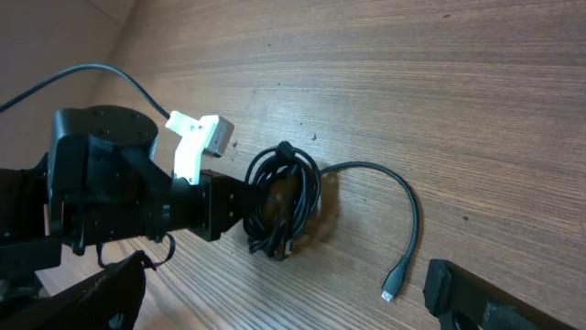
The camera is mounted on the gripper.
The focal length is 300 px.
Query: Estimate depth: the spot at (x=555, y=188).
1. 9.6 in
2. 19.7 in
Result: 1
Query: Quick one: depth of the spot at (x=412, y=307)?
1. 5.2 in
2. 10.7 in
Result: 2
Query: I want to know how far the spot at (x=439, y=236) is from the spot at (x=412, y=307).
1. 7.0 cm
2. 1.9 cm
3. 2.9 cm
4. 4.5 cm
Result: 1
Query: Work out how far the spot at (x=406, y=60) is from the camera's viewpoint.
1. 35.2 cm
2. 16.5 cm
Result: 1
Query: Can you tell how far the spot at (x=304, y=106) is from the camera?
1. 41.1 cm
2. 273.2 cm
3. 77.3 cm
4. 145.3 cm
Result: 1
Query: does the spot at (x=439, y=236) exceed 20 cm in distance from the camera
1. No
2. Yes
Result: 2
